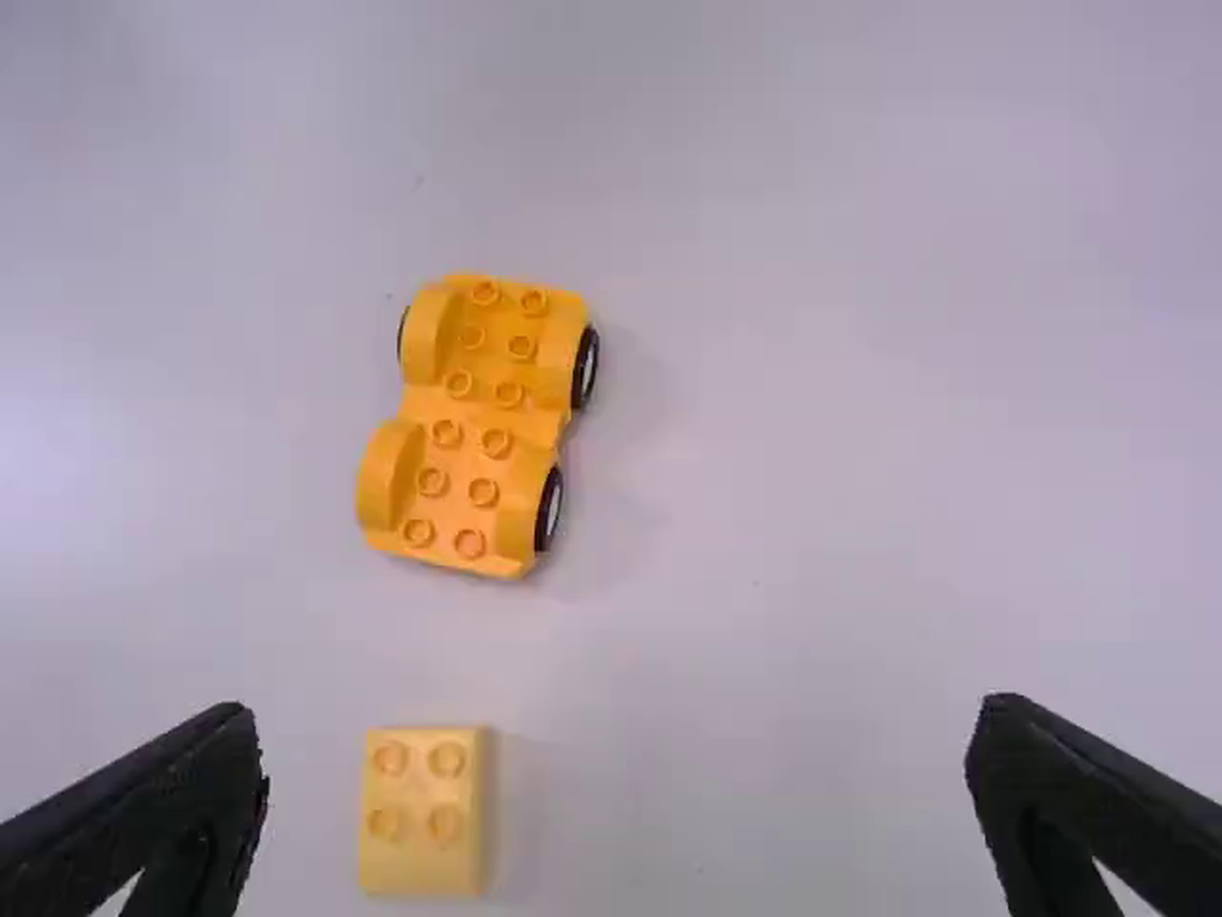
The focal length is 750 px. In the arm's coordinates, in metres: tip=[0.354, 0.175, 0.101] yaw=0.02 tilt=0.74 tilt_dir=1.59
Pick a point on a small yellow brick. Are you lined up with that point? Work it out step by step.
Small yellow brick: pixel (426, 812)
Spot straight below the gripper: (623, 712)
Error right in the picture ~ -0.055 m
Error up in the picture ~ -0.025 m
Picture right, in the arm's axes = (cos(yaw), sin(yaw)) = (cos(0.02), sin(0.02)) = (1.000, 0.020)
Picture up, in the arm's axes = (-sin(yaw), cos(yaw)) = (-0.020, 1.000)
Move = error right * picture right + error up * picture up = -0.055 * (1.000, 0.020) + (-0.025) * (-0.020, 1.000) = (-0.054, -0.026) m
Target = tip + move = (0.354, 0.175) + (-0.054, -0.026) = (0.300, 0.149) m
Distance to move = sqrt((-0.054)**2 + (-0.026)**2) = 0.060 m
Lined up (within 0.02 m)? 0.060 >= 0.02, so no
